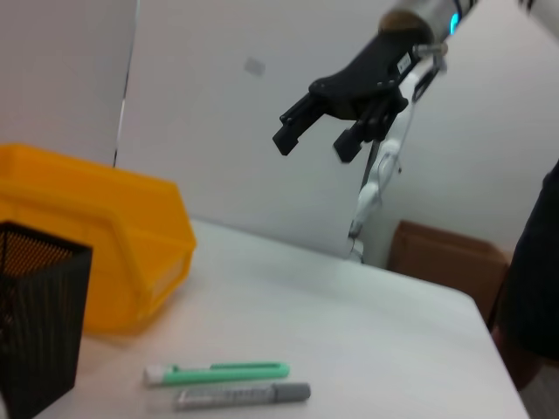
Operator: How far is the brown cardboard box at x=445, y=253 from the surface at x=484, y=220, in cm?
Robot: 38.0 centimeters
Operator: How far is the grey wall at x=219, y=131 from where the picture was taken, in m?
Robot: 0.855 meters
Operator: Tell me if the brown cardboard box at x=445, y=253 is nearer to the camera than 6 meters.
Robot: yes
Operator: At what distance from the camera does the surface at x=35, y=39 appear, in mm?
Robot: 613 millimeters
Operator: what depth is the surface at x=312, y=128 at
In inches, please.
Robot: 32.8 inches
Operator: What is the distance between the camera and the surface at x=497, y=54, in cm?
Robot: 261.3 centimeters
